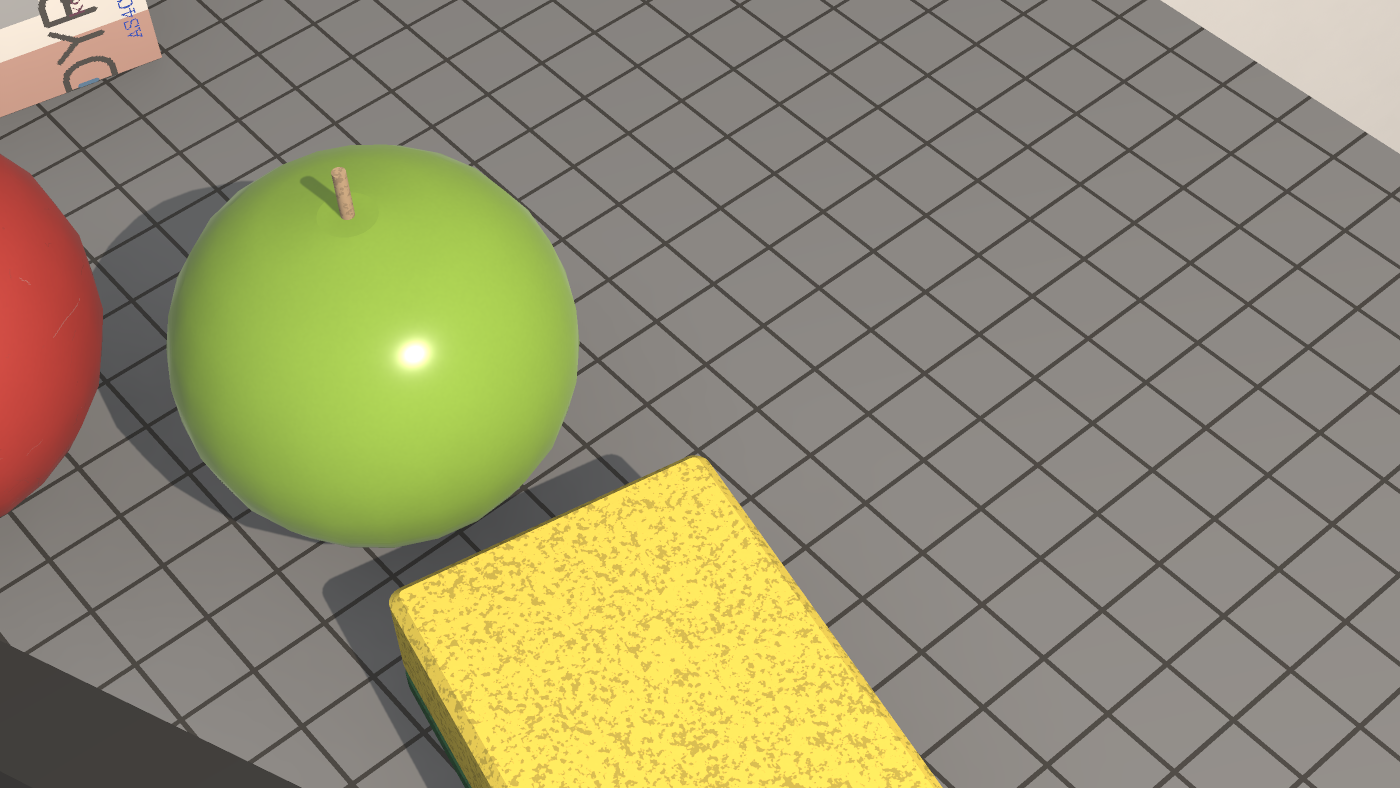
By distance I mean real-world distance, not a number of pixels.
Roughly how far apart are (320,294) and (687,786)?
0.101 m

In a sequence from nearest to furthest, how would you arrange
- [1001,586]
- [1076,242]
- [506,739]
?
[506,739]
[1001,586]
[1076,242]

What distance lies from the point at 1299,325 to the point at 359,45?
219 millimetres

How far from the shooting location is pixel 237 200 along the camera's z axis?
381 mm

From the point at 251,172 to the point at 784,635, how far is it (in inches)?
7.16

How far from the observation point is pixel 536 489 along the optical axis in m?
0.417

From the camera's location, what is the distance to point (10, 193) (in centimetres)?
38.4

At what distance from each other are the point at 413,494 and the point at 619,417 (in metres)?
0.066

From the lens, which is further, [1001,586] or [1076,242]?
[1076,242]

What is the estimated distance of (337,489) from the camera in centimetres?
36.9

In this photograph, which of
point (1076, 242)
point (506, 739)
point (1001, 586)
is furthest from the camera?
point (1076, 242)

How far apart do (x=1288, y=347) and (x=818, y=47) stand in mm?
129

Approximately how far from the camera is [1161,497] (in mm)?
412

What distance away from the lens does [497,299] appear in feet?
1.213

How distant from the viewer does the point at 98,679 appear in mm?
392

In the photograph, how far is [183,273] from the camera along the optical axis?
15.07 inches

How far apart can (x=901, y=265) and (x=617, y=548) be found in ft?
0.362

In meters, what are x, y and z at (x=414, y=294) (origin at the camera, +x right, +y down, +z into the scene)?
(-0.048, -0.017, 0.363)

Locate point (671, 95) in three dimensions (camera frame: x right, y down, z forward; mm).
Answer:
(-6, -67, 486)

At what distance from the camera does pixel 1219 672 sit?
1.271 ft

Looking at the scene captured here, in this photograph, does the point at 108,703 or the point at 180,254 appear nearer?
the point at 108,703

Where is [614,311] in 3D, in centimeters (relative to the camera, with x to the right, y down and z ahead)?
(-1.8, -1.7, 44.5)
